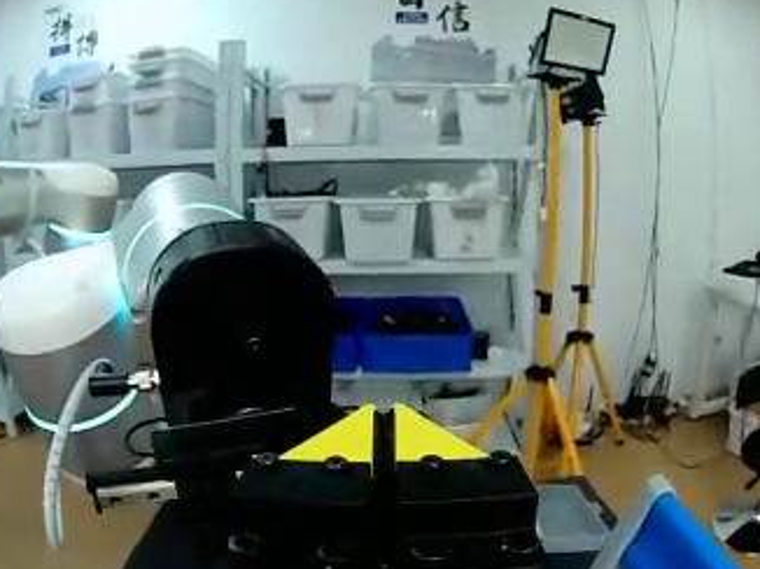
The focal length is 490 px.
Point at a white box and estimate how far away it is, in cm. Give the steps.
Location: (381, 225)
Opposite edges: (343, 230), (413, 230)
Apparent size = 413 − 343 = 70 px
Real size ≈ 24.5 cm
Distance from the camera = focal length × real size / apparent size = 490 × 24.5 / 70 = 171.5 cm
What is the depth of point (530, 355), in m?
1.869
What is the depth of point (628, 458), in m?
1.929
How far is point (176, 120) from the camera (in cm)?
177.1
